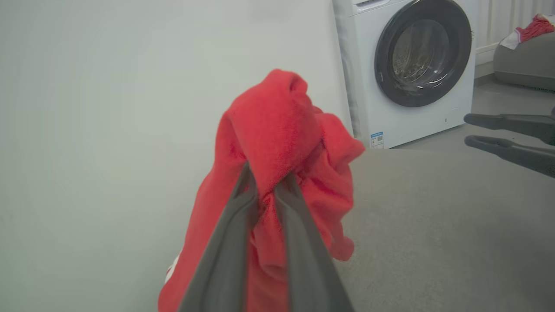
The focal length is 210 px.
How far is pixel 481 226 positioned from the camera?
1.076 feet

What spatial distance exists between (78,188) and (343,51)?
1.108 m

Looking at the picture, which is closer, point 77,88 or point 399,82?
point 77,88

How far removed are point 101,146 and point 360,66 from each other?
1.054m

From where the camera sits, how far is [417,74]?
0.980 metres

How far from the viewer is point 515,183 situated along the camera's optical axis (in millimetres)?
385

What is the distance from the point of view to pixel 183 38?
0.493 meters

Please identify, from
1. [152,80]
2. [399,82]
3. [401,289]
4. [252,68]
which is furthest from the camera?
[399,82]

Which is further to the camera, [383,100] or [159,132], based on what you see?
[383,100]

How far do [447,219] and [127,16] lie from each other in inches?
30.17

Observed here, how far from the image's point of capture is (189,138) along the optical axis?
52.2cm

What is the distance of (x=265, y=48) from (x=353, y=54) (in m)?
0.531

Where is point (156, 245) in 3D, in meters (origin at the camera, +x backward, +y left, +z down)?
(-0.489, 0.279, 0.208)

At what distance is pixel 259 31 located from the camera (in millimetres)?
638

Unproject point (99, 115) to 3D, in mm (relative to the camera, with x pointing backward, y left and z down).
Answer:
(-397, 343, -78)

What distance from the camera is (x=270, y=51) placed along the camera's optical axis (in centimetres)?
67.5

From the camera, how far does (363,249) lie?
345mm

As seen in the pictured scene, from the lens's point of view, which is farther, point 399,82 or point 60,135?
point 399,82

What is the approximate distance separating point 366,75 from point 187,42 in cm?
85.9

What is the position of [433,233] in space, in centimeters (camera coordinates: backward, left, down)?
(-33.9, -25.2, 12.5)

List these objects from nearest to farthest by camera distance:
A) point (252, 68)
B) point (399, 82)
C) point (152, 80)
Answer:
point (152, 80) < point (252, 68) < point (399, 82)

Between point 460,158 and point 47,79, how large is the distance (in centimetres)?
85.8

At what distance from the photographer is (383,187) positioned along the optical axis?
1.546 ft
